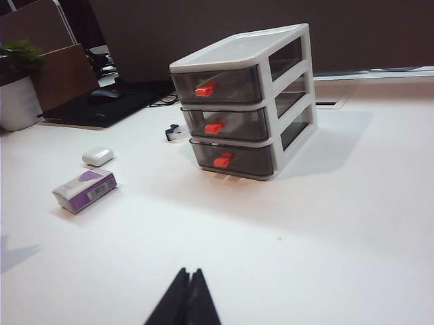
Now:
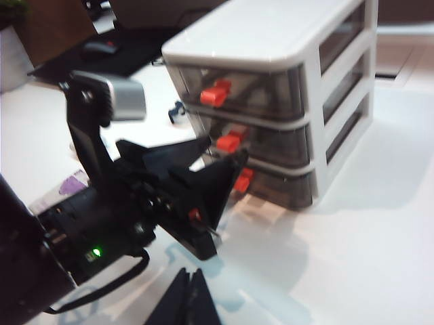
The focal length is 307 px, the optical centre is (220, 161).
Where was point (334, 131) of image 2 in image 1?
[286, 122]
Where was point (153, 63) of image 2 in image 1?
[151, 105]
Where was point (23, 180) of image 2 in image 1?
[39, 184]
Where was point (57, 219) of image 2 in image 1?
moved
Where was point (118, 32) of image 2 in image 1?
[119, 86]
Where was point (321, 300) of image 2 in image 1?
[278, 223]
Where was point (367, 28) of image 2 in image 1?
[304, 58]
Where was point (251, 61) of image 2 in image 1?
[228, 64]
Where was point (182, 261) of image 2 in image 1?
[177, 215]
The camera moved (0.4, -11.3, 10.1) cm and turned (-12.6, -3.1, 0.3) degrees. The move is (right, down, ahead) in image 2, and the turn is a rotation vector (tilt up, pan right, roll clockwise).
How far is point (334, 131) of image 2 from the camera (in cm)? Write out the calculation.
Same point in image 1: (286, 122)
Lens distortion: small
With the camera's turn undone = (286, 122) rotated by (12.6, 3.1, -0.3) degrees = (307, 49)
Parallax in y = 49 - 131 = -82 px
Pixels from centre = 49 - 161 = -112 px
Depth = (focal length · move down - pixels from centre · move ahead) / parallax = (307 · (-11.3) - (-112) · 10.1) / (-82) = (-3469.1 - (-1131.2)) / (-82) = -2337.9 / (-82) = 28.5 cm
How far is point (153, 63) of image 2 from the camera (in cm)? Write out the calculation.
Same point in image 1: (151, 105)
Lens distortion: small
With the camera's turn undone = (151, 105) rotated by (12.6, 3.1, -0.3) degrees = (164, 32)
Parallax in y = 32 - 63 = -31 px
Pixels from centre = 32 - 161 = -129 px
Depth = (focal length · move down - pixels from centre · move ahead) / parallax = (307 · (-11.3) - (-129) · 10.1) / (-31) = (-3469.1 - (-1302.9)) / (-31) = -2166.2 / (-31) = 69.9 cm
